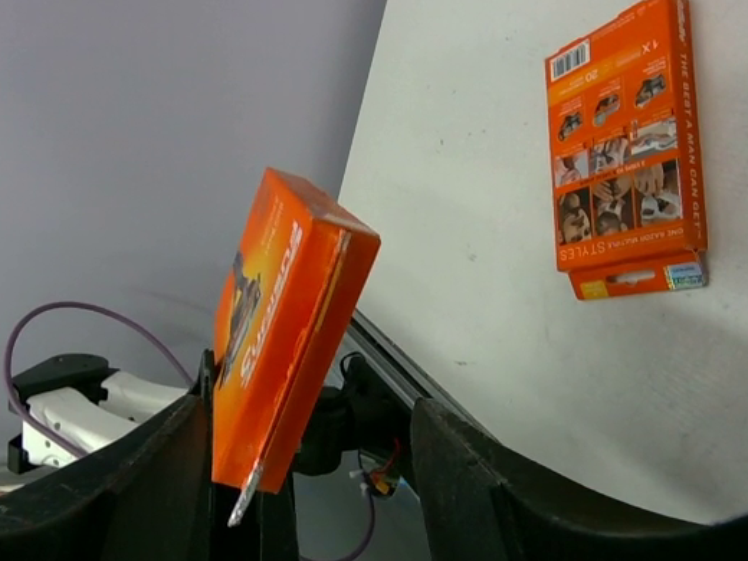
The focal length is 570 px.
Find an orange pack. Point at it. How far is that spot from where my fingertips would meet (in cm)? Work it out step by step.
Where the fingertips would meet: at (298, 391), depth: about 14.9 cm
Orange pack: at (623, 121), depth: about 39.1 cm
Forward = object depth - fingertip depth = 39.1 - 14.9 = 24.2 cm
Right of the fingertips: about 22.2 cm
Down from the fingertips: about -15.7 cm
Total distance = sqrt(forward^2 + right^2 + down^2) = sqrt(24.2^2 + 22.2^2 + (-15.7)^2) = 36.4 cm
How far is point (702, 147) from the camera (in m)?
0.367
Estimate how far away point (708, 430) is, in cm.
36.3
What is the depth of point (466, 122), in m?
0.563
